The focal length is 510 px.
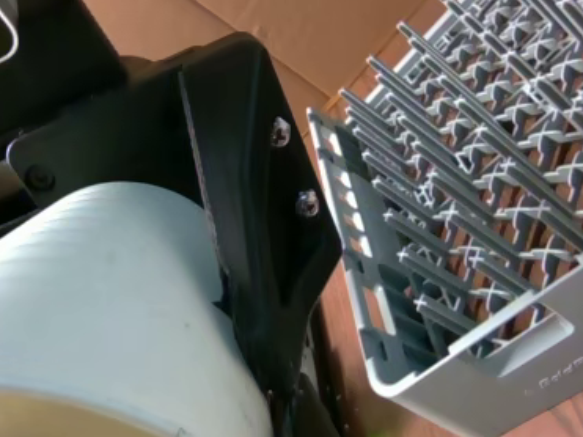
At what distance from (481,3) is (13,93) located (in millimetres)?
617

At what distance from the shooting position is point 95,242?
3.70 inches

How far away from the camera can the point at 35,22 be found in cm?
12.6

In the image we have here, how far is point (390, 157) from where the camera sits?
599mm

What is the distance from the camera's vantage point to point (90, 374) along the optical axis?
6.2 cm

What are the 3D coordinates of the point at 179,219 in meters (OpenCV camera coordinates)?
(-0.027, 0.000, 0.120)

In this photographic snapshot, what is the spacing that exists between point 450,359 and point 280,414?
0.270 metres

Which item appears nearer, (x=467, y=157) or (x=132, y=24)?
(x=467, y=157)

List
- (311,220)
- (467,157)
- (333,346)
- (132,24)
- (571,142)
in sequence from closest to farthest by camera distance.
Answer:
1. (311,220)
2. (571,142)
3. (467,157)
4. (333,346)
5. (132,24)

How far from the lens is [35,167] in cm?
12.5

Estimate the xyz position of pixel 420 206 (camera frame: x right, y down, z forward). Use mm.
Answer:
(133, -12, 539)

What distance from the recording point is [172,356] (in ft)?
0.243

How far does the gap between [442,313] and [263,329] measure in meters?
0.363

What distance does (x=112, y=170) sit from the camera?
0.129 metres

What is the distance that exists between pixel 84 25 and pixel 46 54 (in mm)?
13

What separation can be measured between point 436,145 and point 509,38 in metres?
0.146

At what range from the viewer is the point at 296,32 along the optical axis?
83.2 cm

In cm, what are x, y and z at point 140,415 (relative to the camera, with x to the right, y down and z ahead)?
(-1.9, 2.4, 6.1)

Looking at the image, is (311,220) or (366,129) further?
(366,129)

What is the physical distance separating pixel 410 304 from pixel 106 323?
1.375 ft

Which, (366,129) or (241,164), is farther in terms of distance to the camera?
(366,129)

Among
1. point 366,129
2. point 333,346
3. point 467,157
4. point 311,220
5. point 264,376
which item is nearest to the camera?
point 264,376

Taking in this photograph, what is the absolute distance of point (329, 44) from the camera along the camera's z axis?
84.3cm
